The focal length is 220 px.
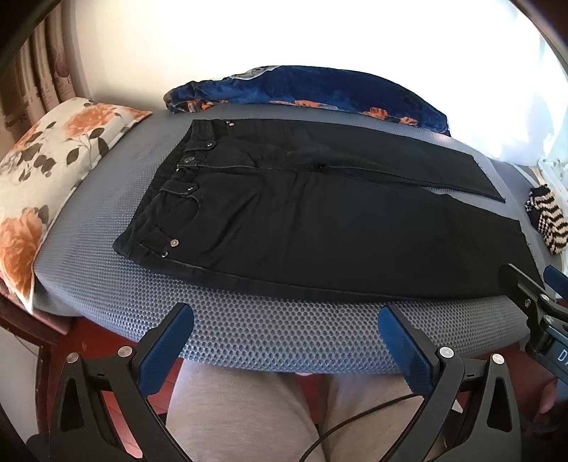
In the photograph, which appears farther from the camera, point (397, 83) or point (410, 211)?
point (397, 83)

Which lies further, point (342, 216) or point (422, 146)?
point (422, 146)

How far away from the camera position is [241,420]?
0.15 meters

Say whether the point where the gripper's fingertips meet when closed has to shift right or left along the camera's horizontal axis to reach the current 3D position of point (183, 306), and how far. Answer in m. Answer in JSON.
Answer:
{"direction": "left", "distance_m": 0.049}

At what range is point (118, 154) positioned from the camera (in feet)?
1.30

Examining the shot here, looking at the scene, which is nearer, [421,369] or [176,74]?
[421,369]

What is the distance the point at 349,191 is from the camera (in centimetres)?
29.6

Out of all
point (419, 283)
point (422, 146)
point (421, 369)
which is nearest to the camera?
point (421, 369)

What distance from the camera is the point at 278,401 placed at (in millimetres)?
173

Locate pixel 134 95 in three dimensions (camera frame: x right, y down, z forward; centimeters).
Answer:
(-55.8, -54.2, 53.7)

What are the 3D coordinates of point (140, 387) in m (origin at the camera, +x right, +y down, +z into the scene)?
(-0.049, 0.051, 0.050)

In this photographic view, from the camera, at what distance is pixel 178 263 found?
217 millimetres

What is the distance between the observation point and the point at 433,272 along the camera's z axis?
22.2 cm

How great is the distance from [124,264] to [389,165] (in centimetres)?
44.5

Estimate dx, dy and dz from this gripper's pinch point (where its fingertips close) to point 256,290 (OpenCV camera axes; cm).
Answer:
(-2.6, 1.5, 7.9)

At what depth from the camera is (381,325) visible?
0.10 metres

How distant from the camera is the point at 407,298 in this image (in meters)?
0.20

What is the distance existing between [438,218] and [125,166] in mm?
599

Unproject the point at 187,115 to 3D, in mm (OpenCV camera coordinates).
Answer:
(-263, -342, 490)

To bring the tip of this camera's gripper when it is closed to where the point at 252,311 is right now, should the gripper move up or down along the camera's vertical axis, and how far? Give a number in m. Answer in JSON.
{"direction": "down", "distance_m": 0.033}

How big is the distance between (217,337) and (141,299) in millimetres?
102

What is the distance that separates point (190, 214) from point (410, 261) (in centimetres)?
27.9

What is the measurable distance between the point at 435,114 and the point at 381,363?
650 millimetres

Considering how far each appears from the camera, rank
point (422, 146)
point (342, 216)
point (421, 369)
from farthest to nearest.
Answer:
point (422, 146) > point (342, 216) > point (421, 369)

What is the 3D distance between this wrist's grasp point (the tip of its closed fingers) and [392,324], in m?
0.07

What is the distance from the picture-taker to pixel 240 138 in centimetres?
37.3

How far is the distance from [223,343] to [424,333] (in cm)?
16.7
